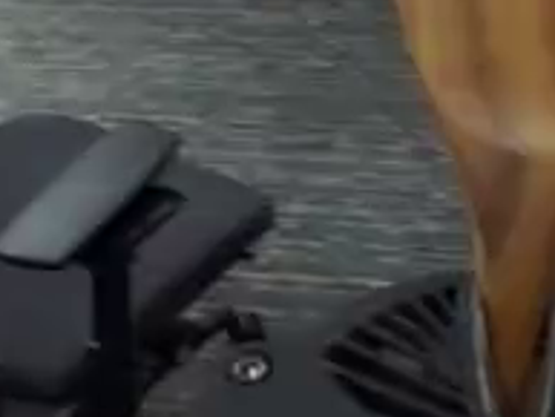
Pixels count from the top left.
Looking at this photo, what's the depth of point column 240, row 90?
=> That's 9.0 feet.
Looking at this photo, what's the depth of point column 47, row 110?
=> That's 9.2 feet.
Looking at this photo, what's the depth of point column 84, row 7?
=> That's 10.6 feet.
